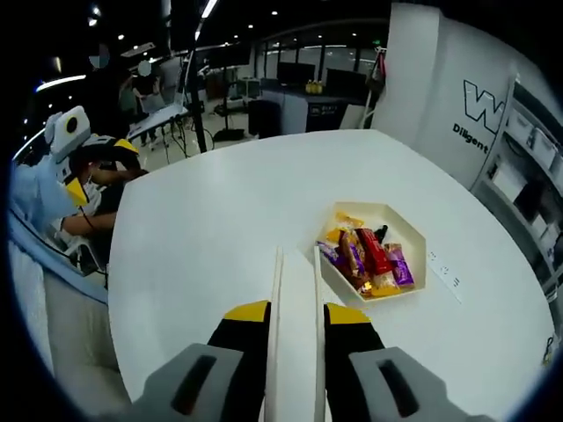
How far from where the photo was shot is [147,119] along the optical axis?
569 mm

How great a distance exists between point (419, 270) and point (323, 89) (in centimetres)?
271.8

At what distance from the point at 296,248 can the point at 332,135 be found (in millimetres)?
597

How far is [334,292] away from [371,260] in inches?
2.84

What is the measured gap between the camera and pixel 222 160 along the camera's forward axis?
0.51 metres

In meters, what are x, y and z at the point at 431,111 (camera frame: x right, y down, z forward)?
(1.788, -1.390, 1.563)

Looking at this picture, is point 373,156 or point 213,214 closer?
point 213,214

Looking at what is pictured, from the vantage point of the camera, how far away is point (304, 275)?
10.65 inches

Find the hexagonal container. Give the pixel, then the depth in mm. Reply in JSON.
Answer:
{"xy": [413, 230], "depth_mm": 306}

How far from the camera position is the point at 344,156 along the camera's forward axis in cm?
56.7

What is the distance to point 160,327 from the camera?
0.18 meters

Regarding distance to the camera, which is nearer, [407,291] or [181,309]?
[181,309]

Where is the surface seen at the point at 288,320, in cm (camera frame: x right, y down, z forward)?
(-0.4, 13.4, 22.1)

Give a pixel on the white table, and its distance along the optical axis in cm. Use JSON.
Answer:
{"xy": [220, 220], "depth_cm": 33.9}

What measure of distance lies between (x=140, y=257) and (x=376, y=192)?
0.55 meters

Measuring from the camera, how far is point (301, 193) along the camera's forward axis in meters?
0.41

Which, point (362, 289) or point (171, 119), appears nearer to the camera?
point (362, 289)

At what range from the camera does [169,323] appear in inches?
7.54

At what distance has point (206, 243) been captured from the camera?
0.30 meters
